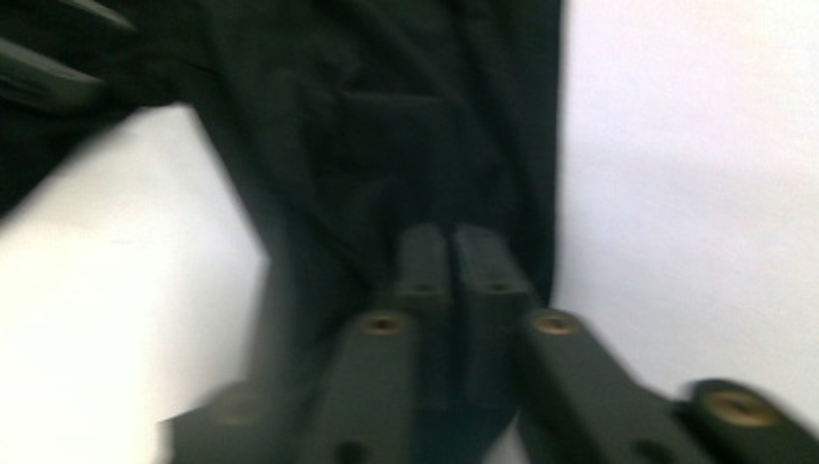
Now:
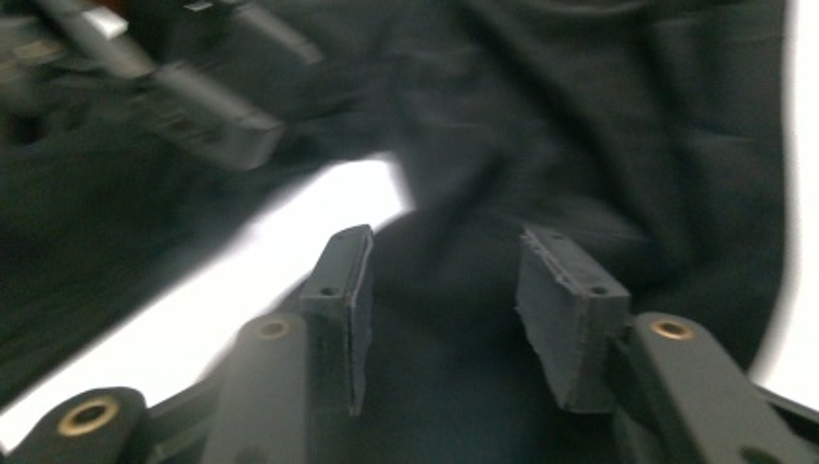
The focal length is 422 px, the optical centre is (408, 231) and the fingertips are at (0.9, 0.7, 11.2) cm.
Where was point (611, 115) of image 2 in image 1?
[427, 50]
